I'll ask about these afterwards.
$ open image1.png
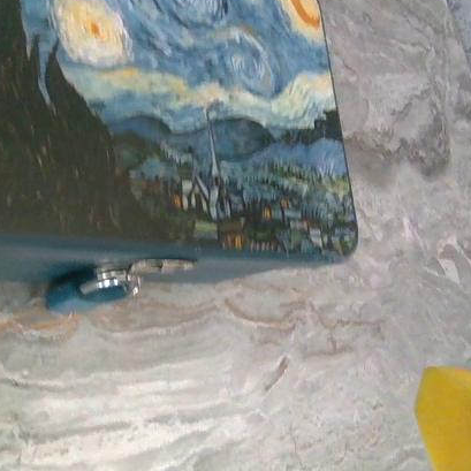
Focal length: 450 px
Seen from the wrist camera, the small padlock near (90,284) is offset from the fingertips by 30 millimeters left.
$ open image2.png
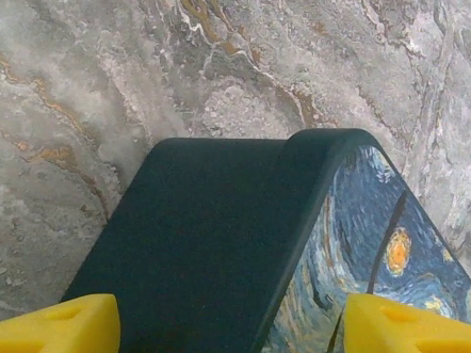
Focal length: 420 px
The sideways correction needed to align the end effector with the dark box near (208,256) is 4 millimeters left.
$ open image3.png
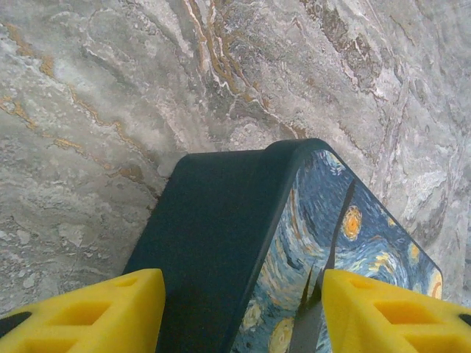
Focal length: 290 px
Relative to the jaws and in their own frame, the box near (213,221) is 9 millimeters left, 15 millimeters up and 13 millimeters forward.
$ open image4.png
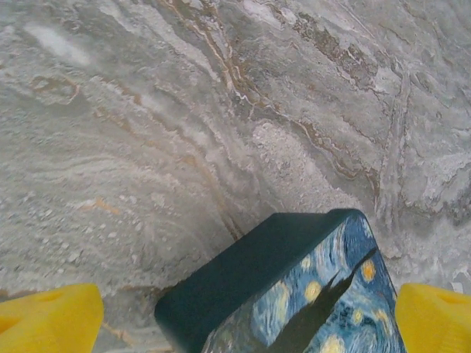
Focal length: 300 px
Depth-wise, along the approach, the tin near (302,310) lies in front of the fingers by 45 millimeters.
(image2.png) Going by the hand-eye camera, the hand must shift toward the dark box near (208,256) up.
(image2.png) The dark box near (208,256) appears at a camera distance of 92 millimeters.
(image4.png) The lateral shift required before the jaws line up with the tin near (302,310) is 31 millimeters right.
